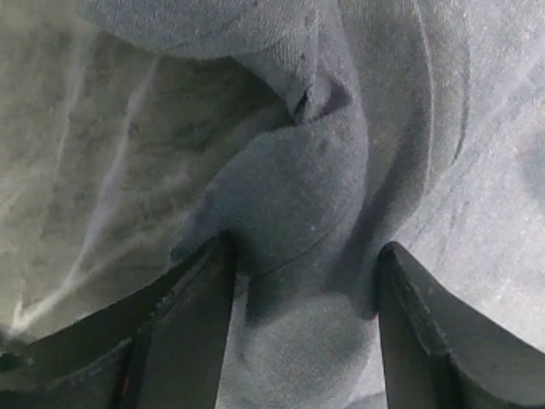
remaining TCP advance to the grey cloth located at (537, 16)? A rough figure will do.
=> 5cm
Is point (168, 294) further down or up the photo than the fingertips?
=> down
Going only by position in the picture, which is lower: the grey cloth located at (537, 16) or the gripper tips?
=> the gripper tips
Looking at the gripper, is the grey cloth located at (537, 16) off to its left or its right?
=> right
